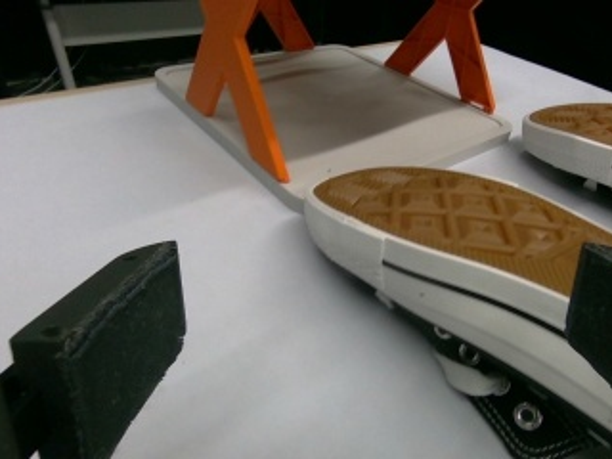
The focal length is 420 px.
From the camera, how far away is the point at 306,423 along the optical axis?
0.163 m

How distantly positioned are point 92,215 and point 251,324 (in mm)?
126

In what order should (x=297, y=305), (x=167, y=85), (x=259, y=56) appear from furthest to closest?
(x=259, y=56) > (x=167, y=85) > (x=297, y=305)

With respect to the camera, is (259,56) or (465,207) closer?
(465,207)

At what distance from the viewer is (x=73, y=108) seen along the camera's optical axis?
36.2cm

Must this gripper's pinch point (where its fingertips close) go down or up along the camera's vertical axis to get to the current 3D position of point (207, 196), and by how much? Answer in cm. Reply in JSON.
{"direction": "up", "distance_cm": 2.9}

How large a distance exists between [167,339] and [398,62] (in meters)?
0.436

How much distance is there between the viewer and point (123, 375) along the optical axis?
0.073 m

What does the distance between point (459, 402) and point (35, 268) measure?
215 millimetres

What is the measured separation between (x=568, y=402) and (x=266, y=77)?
37.7cm

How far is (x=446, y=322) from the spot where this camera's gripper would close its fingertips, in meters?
0.070

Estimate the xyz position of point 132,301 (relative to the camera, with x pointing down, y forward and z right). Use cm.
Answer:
(1.3, 7.5, -3.0)

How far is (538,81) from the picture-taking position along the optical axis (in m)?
0.500

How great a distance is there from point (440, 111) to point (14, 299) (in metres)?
0.348

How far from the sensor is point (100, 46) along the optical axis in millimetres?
2106

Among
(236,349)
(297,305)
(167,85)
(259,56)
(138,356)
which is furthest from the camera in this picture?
(259,56)

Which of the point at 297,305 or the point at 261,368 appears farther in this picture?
the point at 297,305

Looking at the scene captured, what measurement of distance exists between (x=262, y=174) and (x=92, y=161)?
0.120 metres

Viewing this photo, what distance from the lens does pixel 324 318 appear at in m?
0.203

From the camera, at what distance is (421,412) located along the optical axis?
0.551ft

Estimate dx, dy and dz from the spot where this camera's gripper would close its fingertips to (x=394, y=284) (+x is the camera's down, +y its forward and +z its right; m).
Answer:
(0.016, 0.064, 0.020)

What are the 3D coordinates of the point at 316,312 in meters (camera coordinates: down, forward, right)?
(0.041, 0.206, 0.006)

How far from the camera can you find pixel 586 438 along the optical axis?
0.144 metres

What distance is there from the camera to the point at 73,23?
1.735 meters

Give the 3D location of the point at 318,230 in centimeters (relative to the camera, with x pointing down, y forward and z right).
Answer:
(0.1, 20.7, 0.7)

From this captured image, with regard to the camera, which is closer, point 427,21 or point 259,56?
point 427,21

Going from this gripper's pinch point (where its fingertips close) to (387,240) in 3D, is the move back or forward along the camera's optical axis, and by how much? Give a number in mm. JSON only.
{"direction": "forward", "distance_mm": 62}
